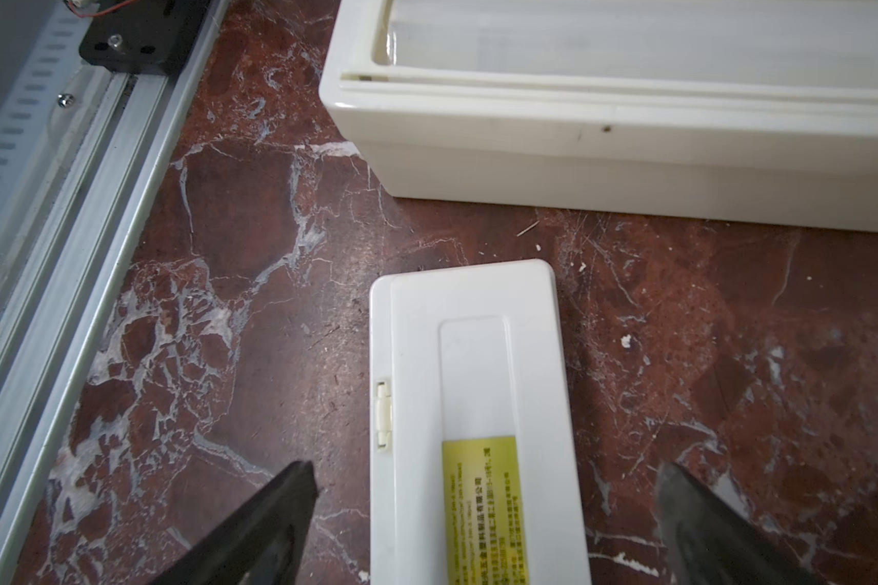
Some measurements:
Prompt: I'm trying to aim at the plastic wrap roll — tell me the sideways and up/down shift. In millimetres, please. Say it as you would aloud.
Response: Right: seventy-one millimetres / up: one hundred seven millimetres.

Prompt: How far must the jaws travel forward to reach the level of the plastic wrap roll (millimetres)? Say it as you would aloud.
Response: Ninety-nine millimetres.

